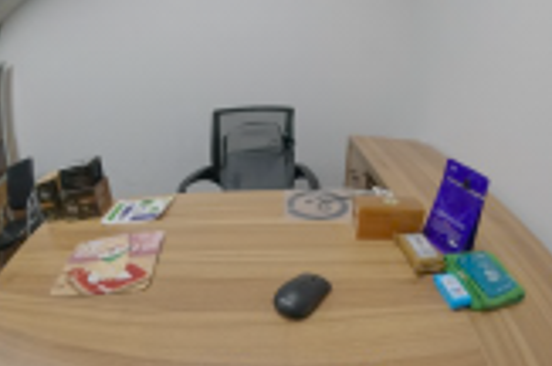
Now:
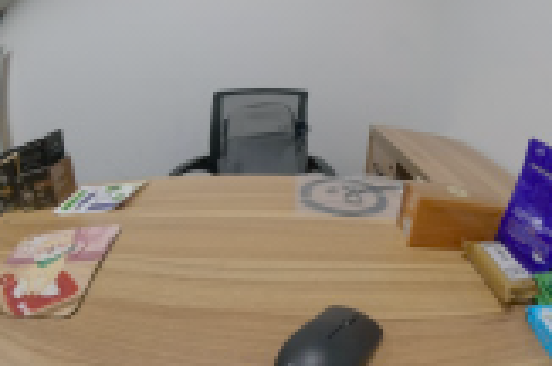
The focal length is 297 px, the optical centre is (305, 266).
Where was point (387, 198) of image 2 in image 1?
[348, 205]
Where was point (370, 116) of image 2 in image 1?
[350, 124]
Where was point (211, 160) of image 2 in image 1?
[214, 171]
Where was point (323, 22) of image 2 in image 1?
[306, 40]
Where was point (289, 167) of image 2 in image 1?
[279, 178]
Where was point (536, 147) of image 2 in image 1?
[451, 165]
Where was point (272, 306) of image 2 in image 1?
[271, 275]
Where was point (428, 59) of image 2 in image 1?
[402, 69]
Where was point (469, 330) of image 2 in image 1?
[387, 287]
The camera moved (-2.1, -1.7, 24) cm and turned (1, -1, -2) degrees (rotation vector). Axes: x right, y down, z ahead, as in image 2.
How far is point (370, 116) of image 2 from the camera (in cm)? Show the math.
Match in image 1: (350, 124)
Lens distortion: too large to triangulate
Depth ≈ 152.9 cm
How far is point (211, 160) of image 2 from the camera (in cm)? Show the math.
Match in image 1: (214, 171)
Lens distortion: too large to triangulate
Depth ≈ 117.4 cm
